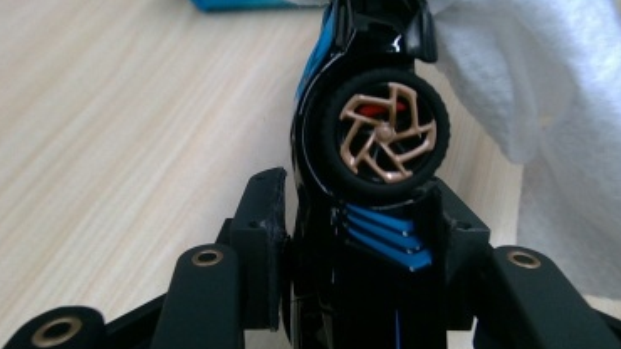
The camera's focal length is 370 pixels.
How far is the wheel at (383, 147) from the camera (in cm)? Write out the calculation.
True span ≈ 2.7 cm
Edge pixels: (383, 69), (383, 202)
Apparent span = 202 − 69 = 133 px
Depth = focal length × true span ÷ apparent span = 370 × 2.7 ÷ 133 = 7.5 cm
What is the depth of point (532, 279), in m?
0.063
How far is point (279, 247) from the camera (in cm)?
8.1
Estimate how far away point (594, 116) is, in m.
0.089
